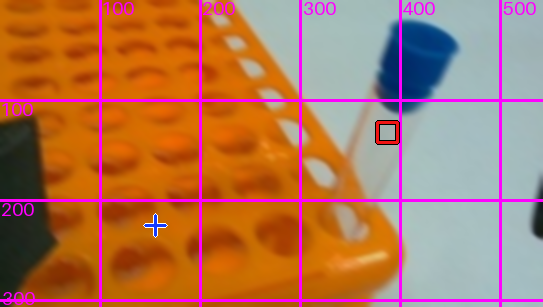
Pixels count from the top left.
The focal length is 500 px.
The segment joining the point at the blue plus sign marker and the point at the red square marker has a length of 2.9 inches.
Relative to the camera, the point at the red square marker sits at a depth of 5.5 inches.
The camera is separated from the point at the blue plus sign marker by 6.1 inches.
